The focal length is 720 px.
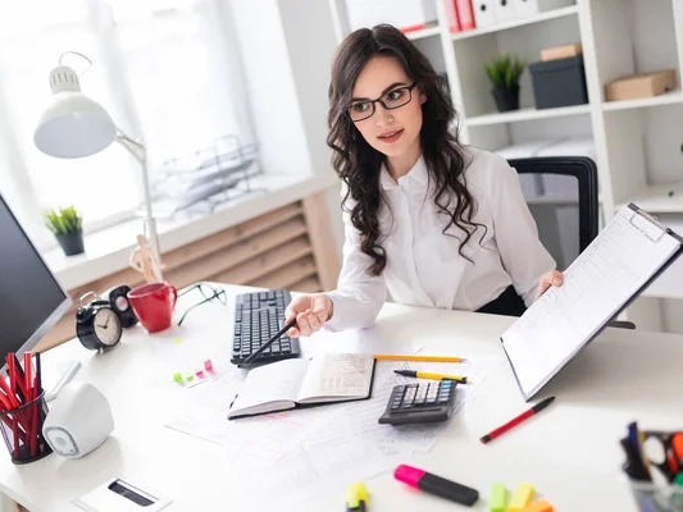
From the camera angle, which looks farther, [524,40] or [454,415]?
[524,40]

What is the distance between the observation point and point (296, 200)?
300 centimetres

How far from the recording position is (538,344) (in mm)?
1129

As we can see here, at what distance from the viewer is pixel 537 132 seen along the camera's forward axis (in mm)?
2812

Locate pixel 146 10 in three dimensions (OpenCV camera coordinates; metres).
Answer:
(-0.79, -1.00, 2.90)

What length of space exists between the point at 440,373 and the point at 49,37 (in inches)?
84.0

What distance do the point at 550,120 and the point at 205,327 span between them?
1.68 metres

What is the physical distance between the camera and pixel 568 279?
1.17m

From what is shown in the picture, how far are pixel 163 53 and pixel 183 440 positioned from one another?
2.18 m

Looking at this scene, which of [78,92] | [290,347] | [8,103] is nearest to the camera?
[290,347]

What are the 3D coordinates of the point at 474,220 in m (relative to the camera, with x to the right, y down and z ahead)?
(0.30, -0.08, 1.59)

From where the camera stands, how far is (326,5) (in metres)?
3.16

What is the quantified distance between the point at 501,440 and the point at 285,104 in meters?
2.38

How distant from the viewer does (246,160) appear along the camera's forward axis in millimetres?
3092

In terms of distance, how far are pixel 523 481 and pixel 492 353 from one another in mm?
386

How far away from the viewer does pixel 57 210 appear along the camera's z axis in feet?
8.37

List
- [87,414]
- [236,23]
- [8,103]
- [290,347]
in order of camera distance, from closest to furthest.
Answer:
[87,414] → [290,347] → [8,103] → [236,23]

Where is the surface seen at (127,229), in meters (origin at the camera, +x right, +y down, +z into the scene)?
(-0.82, -0.10, 2.74)

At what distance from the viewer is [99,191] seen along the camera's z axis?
277 centimetres

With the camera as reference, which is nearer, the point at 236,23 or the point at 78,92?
the point at 78,92

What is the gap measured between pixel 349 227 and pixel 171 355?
496 millimetres

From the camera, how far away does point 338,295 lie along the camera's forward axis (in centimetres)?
151

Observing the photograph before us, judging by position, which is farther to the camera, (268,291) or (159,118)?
(159,118)
